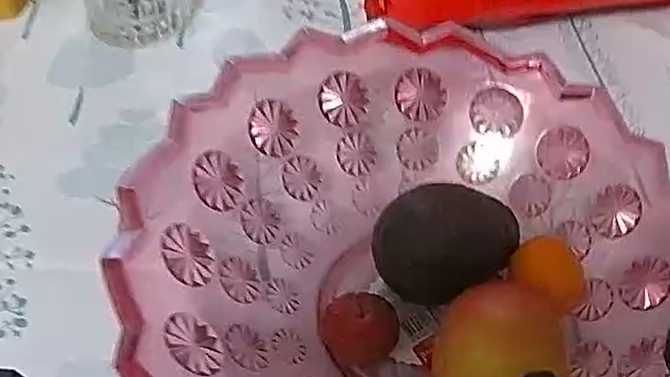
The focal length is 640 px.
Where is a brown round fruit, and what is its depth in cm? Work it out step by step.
Position in the image: (356, 324)
Opposite edges: (325, 345), (395, 311)
Apparent size = sqrt((395 - 325)**2 + (345 - 311)**2) = 78 px
Real size ~ 3.5 cm
Depth = focal length * real size / apparent size = 640 * 3.5 / 78 = 28.7 cm
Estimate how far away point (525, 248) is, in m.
0.283
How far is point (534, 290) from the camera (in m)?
0.245
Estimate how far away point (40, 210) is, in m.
0.348
